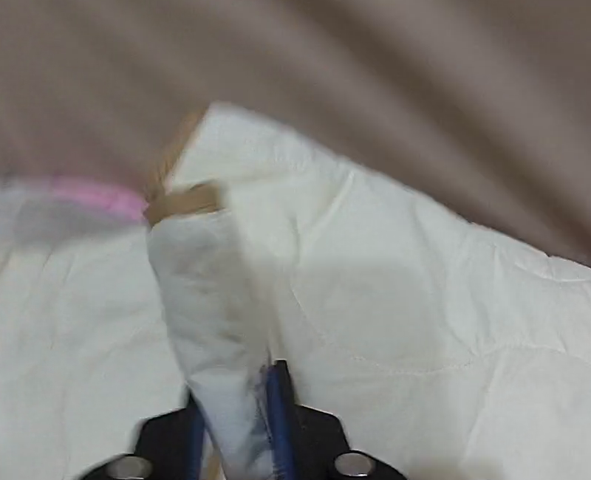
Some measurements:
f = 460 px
Query: From where this photo was taken, how far away is the jacket at (527, 362) (mm)?
Result: 234
Query: checking depth order, the surface at (8, 60) or the surface at (254, 13) nearer the camera?
Result: surface at (254, 13)
Query: depth from camera for the surface at (73, 369)
Give it in mm.
Result: 297
Query: Tell me: the surface at (35, 356) or the surface at (565, 246), which is nearer the camera?
Result: surface at (565, 246)
Query: How far into the scene is the surface at (358, 268), counting from the camera (mm)?
Result: 260
